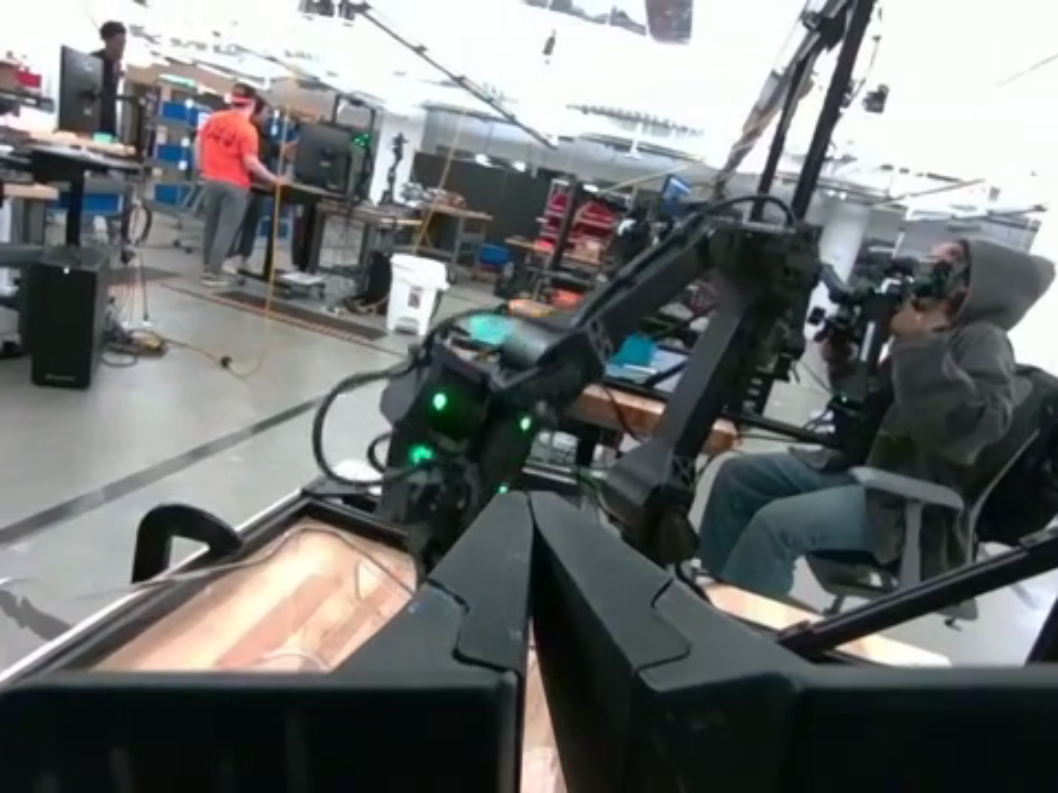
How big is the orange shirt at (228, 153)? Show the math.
Actual size ≈ 47.8 cm
Edges: (228, 111), (228, 181)
Size in the image = 181 - 111 = 70 px
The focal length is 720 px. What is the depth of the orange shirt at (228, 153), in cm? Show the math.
Depth = focal length · actual size / size in the image = 720 · 47.8 / 70 = 491.7 cm
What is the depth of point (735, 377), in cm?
68.4
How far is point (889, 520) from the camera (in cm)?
176.9
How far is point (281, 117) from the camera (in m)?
5.387
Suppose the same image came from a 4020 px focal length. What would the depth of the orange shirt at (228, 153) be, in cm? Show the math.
Depth = focal length · actual size / size in the image = 4020 · 47.8 / 70 = 2745.1 cm
